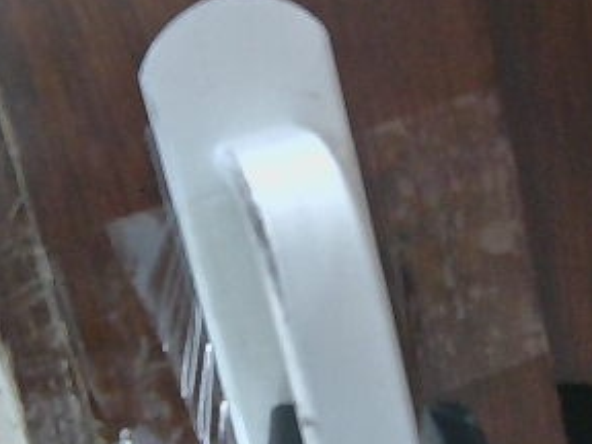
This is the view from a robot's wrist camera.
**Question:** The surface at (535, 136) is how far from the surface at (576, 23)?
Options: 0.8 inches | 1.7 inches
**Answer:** 0.8 inches

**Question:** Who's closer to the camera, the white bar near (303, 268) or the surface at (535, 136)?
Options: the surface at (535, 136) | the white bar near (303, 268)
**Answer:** the white bar near (303, 268)

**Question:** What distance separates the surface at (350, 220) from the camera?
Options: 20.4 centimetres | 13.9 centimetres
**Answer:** 13.9 centimetres

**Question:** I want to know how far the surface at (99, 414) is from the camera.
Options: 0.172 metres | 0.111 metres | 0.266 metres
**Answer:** 0.172 metres

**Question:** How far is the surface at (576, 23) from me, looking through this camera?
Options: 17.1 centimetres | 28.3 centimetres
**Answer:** 17.1 centimetres

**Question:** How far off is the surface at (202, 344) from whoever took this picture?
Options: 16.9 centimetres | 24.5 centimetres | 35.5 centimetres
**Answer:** 16.9 centimetres

